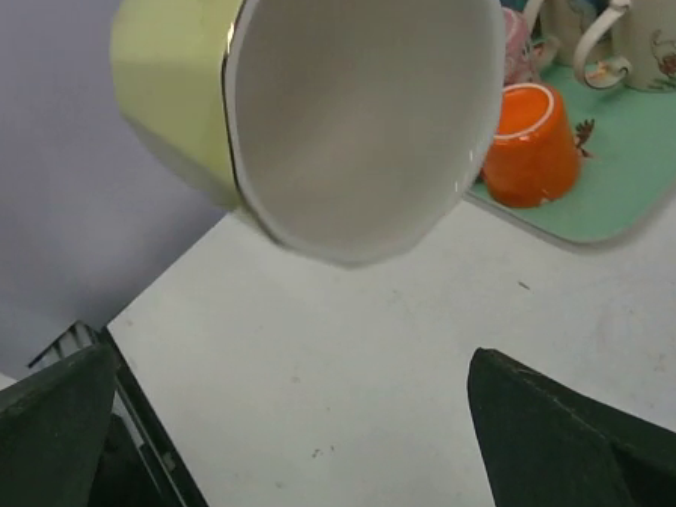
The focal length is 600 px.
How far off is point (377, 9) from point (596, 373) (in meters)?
0.396

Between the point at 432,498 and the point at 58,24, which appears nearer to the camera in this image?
the point at 432,498

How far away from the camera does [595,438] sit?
0.089 metres

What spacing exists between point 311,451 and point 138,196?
0.417 meters

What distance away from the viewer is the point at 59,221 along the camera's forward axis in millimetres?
713

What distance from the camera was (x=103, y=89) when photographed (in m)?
0.677

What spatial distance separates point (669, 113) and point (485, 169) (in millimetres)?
179

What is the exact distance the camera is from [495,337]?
51.9 cm

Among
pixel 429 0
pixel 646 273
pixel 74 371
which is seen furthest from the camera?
pixel 646 273

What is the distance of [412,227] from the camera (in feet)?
0.512

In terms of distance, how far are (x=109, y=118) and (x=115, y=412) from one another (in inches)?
13.55

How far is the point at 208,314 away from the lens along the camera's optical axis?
0.690 metres

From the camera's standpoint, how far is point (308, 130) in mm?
171

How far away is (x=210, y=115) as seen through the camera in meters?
0.120

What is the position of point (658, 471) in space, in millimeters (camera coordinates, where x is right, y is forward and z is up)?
(40, 74, -27)

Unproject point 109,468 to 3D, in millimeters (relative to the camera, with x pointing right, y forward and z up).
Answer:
(-219, 546, -206)

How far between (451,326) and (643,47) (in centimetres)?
31.4

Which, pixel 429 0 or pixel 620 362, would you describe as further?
pixel 620 362

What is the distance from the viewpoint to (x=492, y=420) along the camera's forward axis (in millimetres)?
132

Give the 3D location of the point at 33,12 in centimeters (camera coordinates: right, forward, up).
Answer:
(-31.4, 60.4, 24.8)

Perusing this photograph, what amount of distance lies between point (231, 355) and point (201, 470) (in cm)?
12.6

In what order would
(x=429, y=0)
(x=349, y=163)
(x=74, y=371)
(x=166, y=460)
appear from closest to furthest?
(x=74, y=371) < (x=429, y=0) < (x=349, y=163) < (x=166, y=460)
